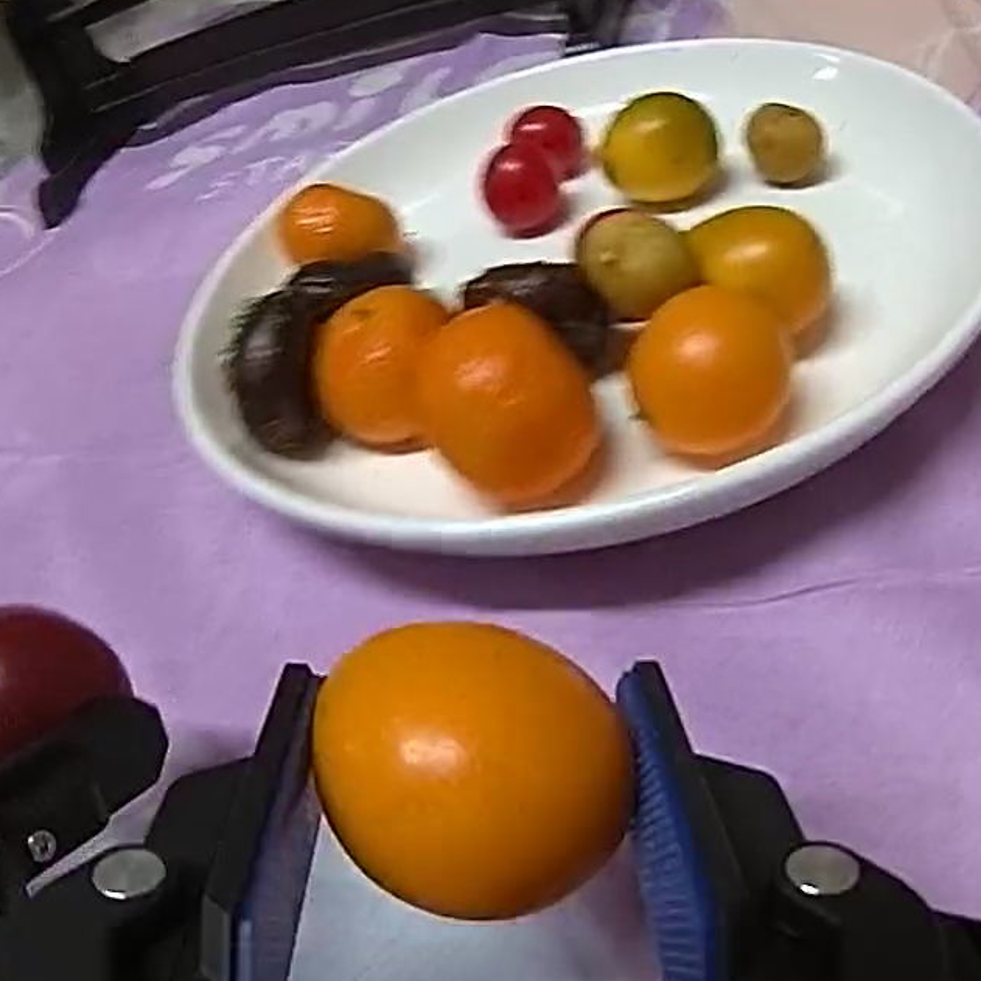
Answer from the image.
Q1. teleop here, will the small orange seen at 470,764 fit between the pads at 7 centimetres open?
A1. Yes

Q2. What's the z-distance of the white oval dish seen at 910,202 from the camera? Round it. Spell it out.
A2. Twenty-six centimetres

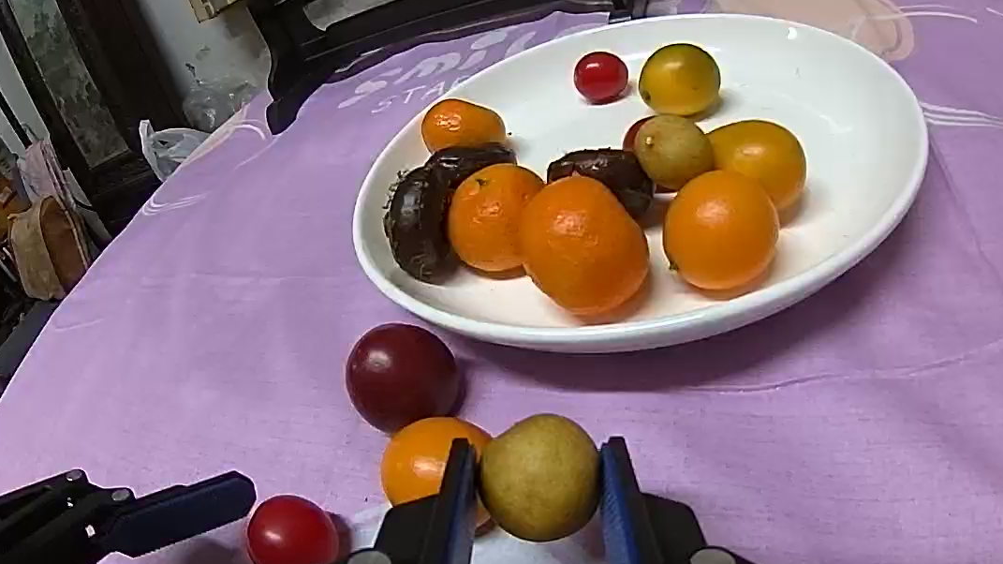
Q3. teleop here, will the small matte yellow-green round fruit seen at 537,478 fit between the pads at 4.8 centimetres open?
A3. Yes

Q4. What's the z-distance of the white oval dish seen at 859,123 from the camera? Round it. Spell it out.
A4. Twenty-two centimetres

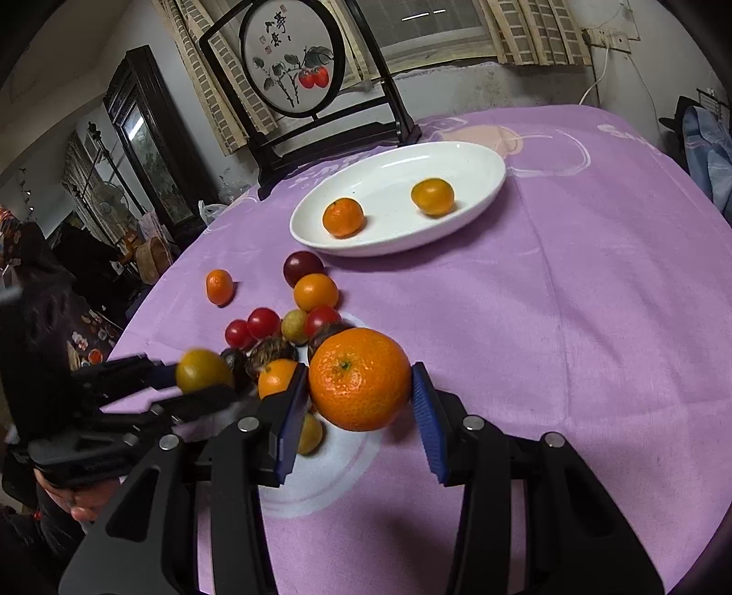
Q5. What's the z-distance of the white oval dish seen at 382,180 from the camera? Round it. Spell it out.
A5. Thirty-seven centimetres

